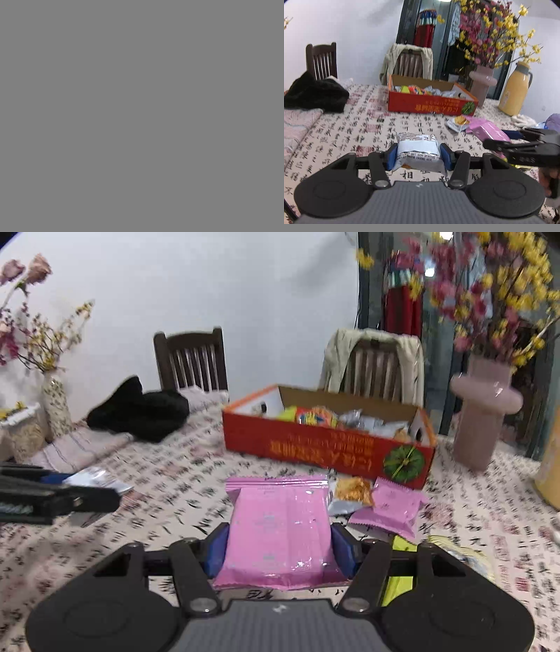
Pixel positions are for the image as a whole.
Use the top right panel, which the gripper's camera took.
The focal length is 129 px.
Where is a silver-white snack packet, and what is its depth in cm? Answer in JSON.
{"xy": [417, 148], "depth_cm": 12.6}
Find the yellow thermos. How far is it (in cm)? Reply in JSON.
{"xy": [515, 91], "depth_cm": 54.5}
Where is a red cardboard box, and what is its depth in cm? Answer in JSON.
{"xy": [432, 105], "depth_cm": 42.2}
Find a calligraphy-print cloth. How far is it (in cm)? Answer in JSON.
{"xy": [353, 131], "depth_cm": 29.0}
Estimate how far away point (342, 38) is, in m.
1.228
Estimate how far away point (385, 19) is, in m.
1.395
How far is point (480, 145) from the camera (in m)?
0.331
